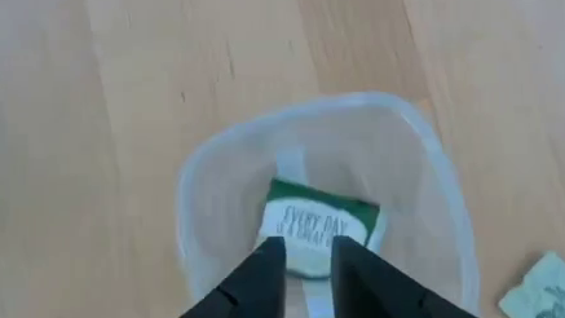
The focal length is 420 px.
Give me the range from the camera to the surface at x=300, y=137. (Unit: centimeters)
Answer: 18.3
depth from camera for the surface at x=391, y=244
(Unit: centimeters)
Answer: 18.0
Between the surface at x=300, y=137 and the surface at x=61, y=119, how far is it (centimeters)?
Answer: 10.6
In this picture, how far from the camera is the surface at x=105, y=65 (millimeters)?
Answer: 186
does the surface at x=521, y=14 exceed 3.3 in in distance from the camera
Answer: yes
